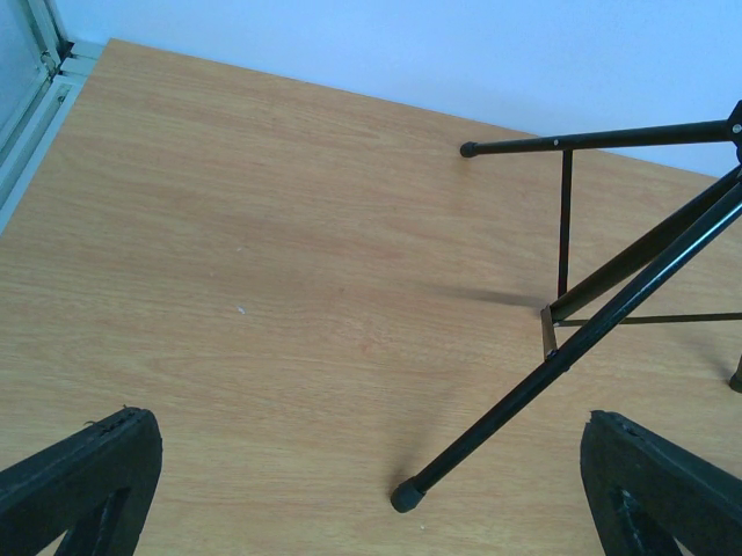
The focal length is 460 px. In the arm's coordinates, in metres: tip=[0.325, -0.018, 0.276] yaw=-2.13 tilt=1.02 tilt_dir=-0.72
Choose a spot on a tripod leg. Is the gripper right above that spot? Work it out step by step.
Tripod leg: pixel (408, 495)
Where the gripper would land: (272, 513)
Error right in the image ~ 0.094 m
Error up in the image ~ 0.013 m
Image right, in the arm's axes = (cos(yaw), sin(yaw)) = (cos(-2.13), sin(-2.13)) = (-0.531, -0.848)
Image up, in the arm's axes = (-sin(yaw), cos(yaw)) = (0.848, -0.531)
Move = error right * image right + error up * image up = 0.094 * (-0.531, -0.848) + 0.013 * (0.848, -0.531) = (-0.039, -0.087) m
Target = tip + move = (0.325, -0.018) + (-0.039, -0.087) = (0.286, -0.105) m
Length of the move = sqrt((-0.039)**2 + (-0.087)**2) = 0.095 m
Lined up (within 0.02 m)? 0.095 >= 0.02, so no
